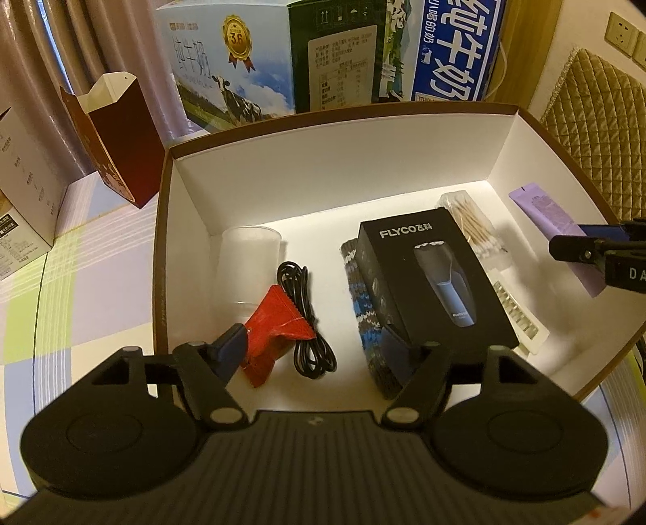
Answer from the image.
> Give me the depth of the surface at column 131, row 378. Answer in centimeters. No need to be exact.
7
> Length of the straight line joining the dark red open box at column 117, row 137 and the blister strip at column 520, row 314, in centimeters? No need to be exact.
42
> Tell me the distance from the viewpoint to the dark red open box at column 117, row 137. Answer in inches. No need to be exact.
10
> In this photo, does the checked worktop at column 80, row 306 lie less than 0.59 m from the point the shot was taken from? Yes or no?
yes
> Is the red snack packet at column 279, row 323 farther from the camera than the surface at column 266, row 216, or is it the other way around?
surface at column 266, row 216
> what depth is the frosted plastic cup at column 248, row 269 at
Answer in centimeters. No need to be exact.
27
